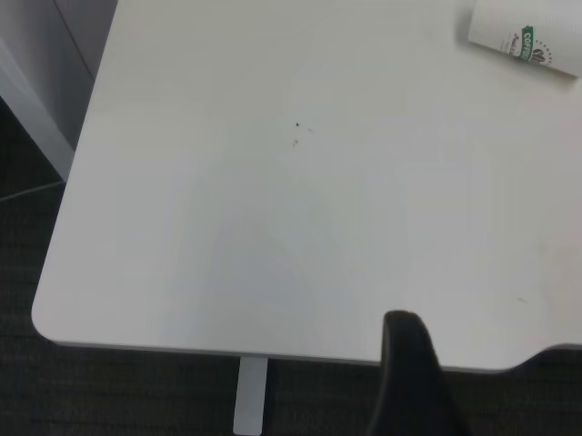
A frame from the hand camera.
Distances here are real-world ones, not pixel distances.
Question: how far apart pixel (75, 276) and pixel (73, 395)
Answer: 102.4 centimetres

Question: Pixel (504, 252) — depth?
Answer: 50.8 centimetres

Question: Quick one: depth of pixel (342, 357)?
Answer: 46.9 centimetres

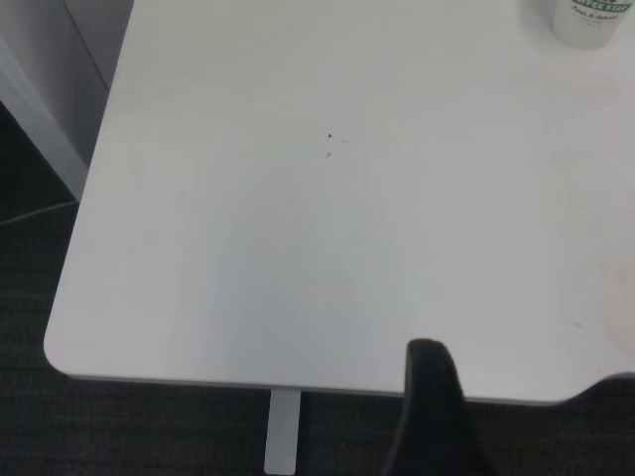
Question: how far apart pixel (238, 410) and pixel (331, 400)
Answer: 21.6 centimetres

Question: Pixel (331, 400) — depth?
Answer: 139.1 centimetres

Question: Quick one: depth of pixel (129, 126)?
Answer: 59.1 centimetres

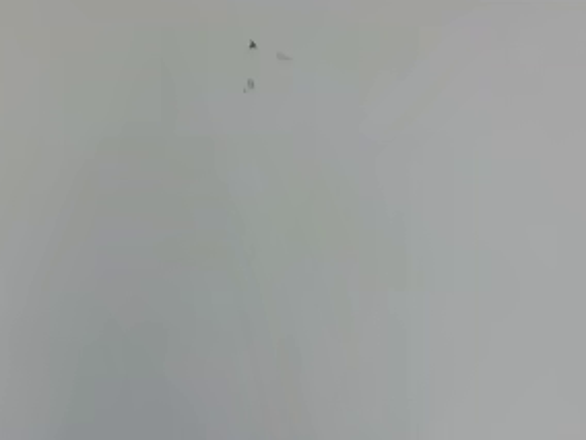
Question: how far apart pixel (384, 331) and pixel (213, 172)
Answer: 10.4 centimetres

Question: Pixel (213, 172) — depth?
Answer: 54.8 centimetres

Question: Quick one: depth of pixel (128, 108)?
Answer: 56.4 centimetres

